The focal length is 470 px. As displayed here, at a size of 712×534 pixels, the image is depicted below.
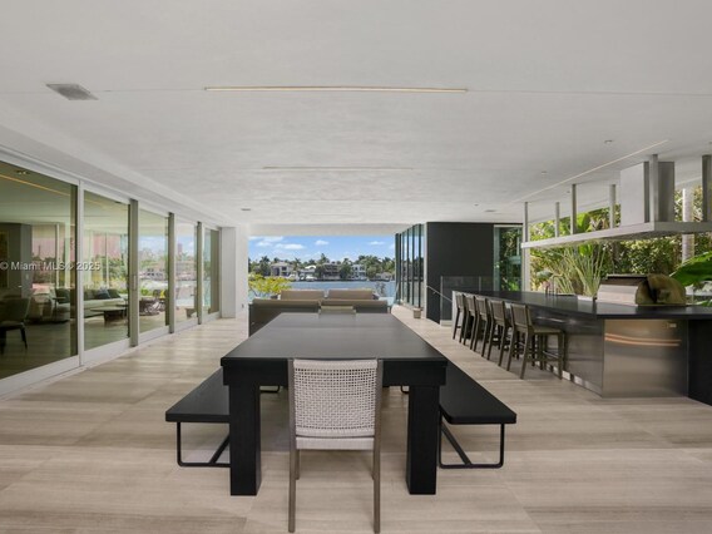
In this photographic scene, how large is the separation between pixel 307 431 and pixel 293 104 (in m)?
2.64

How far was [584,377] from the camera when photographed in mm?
5277

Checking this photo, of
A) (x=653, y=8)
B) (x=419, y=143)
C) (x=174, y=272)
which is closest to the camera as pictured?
(x=653, y=8)

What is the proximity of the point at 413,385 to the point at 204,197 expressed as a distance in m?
6.72

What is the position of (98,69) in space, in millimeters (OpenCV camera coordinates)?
(-1759, -1347, 3157)

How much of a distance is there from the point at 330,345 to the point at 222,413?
0.77 meters

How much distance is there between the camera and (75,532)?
2332mm

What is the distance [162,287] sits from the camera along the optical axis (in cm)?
883

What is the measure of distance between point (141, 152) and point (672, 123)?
5460 millimetres

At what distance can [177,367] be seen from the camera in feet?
19.9

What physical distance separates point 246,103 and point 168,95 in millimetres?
596

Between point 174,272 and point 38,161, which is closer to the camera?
point 38,161

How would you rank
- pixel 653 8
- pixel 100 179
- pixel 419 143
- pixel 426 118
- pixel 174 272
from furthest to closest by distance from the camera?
1. pixel 174 272
2. pixel 100 179
3. pixel 419 143
4. pixel 426 118
5. pixel 653 8

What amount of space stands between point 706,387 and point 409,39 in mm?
4506

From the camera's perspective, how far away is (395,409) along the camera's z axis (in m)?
4.40

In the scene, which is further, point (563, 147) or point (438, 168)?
point (438, 168)

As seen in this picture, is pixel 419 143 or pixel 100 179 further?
pixel 100 179

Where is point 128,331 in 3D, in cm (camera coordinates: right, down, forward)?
(-368, 104, 750)

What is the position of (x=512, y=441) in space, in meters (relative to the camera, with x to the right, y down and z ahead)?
(1.19, 1.34, 3.64)

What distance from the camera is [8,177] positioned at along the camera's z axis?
15.6 feet

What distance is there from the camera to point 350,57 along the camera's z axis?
3028mm

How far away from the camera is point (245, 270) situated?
1379 cm

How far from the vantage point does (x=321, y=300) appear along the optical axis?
8102mm
